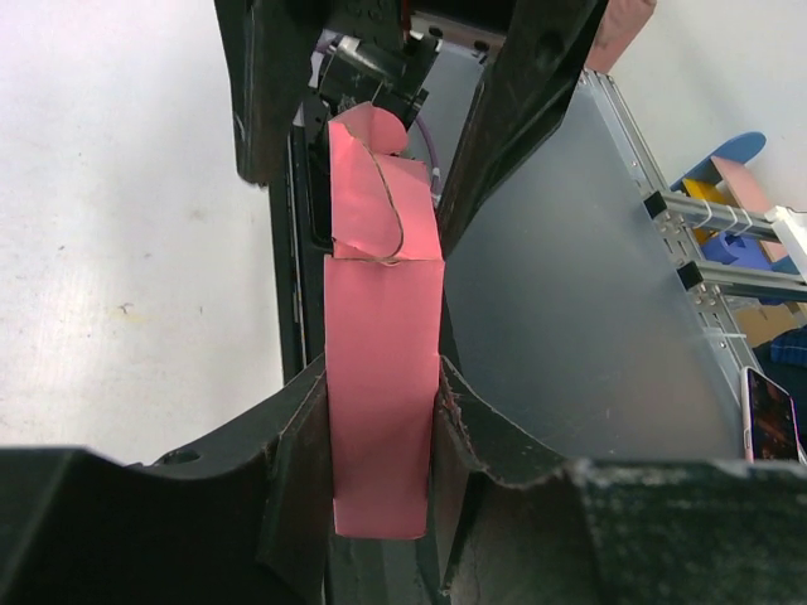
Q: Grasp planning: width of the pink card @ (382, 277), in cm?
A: 2.4 cm.
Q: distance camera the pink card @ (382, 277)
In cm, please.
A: 10.3 cm.
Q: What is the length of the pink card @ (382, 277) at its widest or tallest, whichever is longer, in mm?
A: 109 mm.
